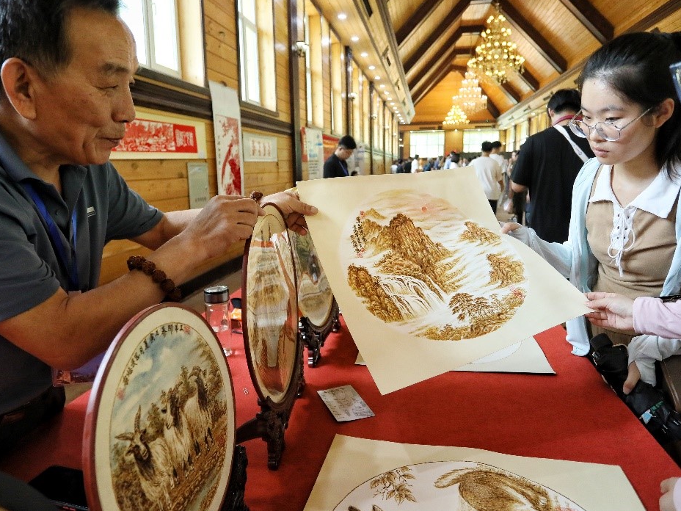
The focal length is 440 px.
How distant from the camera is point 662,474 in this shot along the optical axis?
76 cm

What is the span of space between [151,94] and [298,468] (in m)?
2.77

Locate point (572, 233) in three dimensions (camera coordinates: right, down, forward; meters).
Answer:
(0.77, -0.07, 1.48)

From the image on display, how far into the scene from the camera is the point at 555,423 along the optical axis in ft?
3.01

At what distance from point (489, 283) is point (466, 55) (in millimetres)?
24225

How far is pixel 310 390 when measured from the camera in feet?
3.44

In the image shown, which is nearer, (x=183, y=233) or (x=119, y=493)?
(x=119, y=493)

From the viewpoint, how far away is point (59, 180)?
3.11 feet

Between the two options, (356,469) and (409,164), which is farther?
(409,164)

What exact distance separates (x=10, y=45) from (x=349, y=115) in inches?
398

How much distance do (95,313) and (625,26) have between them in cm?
1007

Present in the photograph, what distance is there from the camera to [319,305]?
1.24 meters

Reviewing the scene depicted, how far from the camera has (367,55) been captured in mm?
10472

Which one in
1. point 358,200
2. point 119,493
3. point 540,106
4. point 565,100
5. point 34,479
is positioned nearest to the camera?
point 119,493

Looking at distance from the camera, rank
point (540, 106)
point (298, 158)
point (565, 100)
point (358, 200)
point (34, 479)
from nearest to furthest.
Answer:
1. point (34, 479)
2. point (358, 200)
3. point (565, 100)
4. point (298, 158)
5. point (540, 106)

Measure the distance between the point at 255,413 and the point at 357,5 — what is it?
7.32 metres

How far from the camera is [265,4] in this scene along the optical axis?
5089 millimetres

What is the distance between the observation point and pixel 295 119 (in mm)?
6050

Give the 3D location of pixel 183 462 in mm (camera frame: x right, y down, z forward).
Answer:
(-199, 261, 562)

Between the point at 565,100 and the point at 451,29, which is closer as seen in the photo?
the point at 565,100

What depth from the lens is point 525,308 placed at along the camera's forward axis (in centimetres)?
101

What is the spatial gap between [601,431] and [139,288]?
91 cm

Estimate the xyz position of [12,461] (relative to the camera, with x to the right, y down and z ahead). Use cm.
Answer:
(-62, 39, 83)
